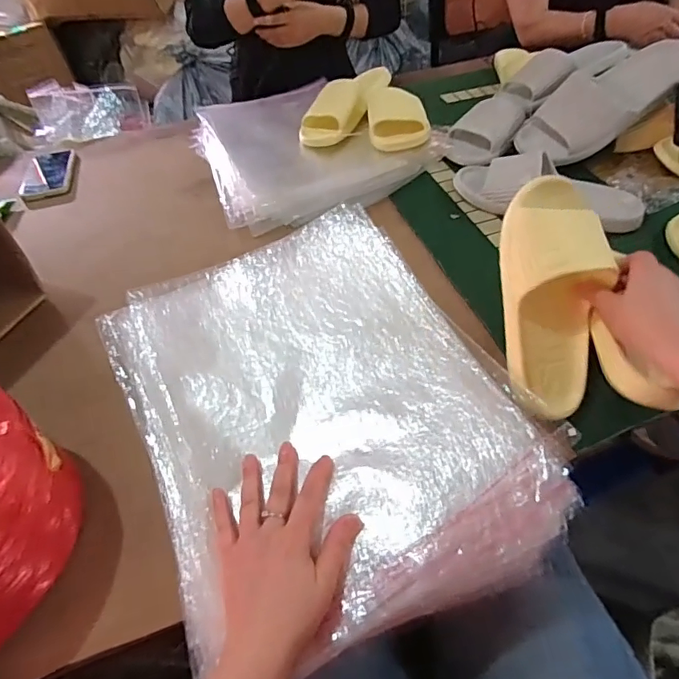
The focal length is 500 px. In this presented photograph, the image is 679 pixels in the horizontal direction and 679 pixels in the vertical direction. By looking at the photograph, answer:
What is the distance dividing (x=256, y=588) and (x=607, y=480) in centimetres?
111.1

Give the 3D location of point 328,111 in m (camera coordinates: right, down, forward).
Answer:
(-0.020, -0.433, 0.929)

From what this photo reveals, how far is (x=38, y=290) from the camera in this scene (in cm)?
71.0

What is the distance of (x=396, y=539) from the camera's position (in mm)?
422

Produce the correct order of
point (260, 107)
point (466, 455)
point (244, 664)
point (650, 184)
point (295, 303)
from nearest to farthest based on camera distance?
point (244, 664) → point (466, 455) → point (295, 303) → point (650, 184) → point (260, 107)

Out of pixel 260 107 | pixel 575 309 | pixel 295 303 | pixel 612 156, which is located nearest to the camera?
pixel 575 309

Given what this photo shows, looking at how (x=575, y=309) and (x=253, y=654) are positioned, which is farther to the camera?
(x=575, y=309)

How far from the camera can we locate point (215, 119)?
1.031 metres

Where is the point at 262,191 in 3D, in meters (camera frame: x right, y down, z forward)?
(-0.126, -0.245, 0.817)

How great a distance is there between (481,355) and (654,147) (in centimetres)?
60.0

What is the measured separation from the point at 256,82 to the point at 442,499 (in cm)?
115.0

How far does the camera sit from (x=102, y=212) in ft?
2.686

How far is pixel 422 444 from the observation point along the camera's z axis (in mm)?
464

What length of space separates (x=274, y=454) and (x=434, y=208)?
1.599 feet

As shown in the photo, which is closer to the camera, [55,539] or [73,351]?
[55,539]

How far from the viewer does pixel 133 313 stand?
55.9 cm

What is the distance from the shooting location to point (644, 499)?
1.157m

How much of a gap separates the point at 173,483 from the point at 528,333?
0.387m

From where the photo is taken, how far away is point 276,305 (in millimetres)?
583

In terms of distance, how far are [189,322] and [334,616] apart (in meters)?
0.334

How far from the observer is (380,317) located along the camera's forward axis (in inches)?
22.12

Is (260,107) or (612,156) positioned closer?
(612,156)

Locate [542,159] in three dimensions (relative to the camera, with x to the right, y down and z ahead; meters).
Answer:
(0.312, -0.278, 0.744)
